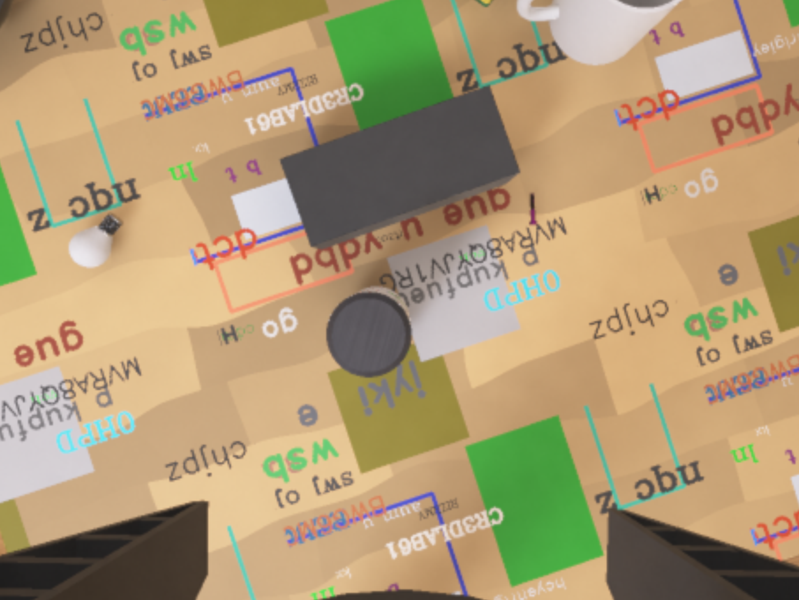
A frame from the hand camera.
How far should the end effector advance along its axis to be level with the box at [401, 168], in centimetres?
Approx. 35.7 cm.
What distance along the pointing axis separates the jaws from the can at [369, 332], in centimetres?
Approx. 28.8 cm.
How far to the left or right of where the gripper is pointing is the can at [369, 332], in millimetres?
Left 26 mm.
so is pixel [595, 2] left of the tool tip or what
No.
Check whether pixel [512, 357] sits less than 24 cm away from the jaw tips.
No.
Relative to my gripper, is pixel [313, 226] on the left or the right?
Left.
